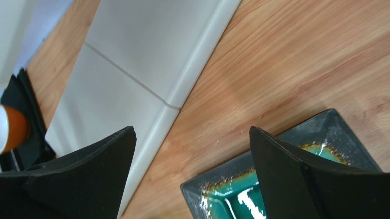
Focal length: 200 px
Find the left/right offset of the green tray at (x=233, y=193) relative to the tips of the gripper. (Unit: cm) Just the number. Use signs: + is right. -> 5.2
